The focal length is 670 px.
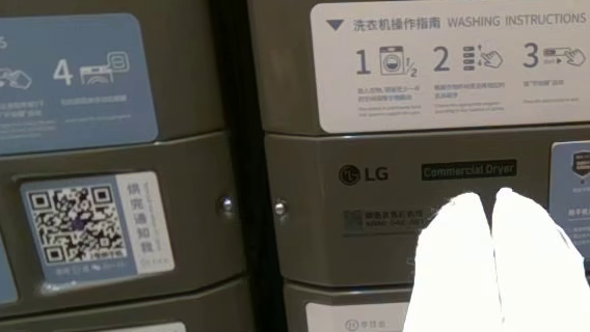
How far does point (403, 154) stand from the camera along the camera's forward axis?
52.6 cm

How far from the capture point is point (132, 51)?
538 mm

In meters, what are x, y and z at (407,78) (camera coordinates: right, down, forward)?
(0.085, -0.066, 0.510)

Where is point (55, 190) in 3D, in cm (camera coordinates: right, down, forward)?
(-17.8, 2.1, 56.1)

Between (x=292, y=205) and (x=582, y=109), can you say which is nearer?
(x=582, y=109)

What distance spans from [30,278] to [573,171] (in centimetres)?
44.2

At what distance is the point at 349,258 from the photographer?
0.557 metres

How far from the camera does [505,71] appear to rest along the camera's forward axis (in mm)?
501

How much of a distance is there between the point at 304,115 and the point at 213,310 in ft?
0.644

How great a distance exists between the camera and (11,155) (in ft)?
1.808

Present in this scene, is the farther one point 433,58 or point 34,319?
point 34,319

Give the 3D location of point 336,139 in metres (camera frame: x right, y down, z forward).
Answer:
(0.033, -0.020, 0.530)

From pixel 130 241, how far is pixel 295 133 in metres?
0.161

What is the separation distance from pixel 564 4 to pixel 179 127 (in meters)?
0.309

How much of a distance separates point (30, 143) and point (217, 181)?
5.36 inches

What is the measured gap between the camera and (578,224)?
1.727ft

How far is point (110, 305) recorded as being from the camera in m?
0.590

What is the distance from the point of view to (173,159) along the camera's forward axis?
0.562 metres

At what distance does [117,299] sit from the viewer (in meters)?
0.588
